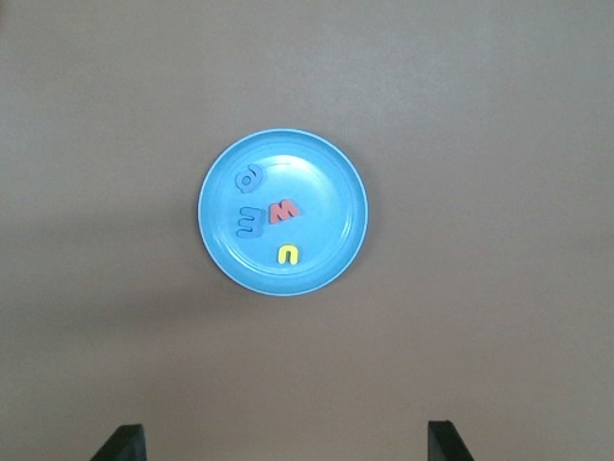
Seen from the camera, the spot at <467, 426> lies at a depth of 65.1 centimetres.
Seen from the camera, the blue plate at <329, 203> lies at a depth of 58.0 centimetres.
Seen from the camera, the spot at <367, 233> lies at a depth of 59.5 centimetres.
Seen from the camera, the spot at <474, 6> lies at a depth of 55.3 centimetres.
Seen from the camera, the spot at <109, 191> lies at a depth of 57.2 centimetres.
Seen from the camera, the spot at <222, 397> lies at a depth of 62.6 centimetres.
